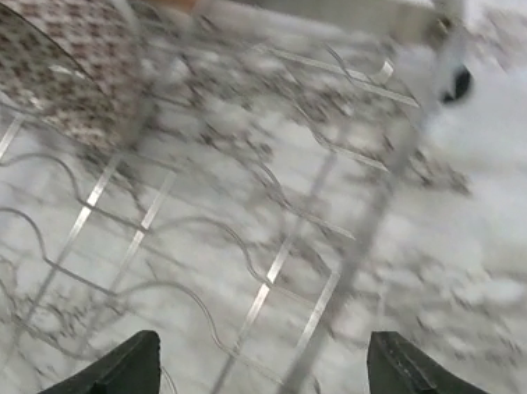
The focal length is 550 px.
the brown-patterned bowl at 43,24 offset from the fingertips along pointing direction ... 16.2 centimeters
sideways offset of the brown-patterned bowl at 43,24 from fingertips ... left by 10.1 centimeters
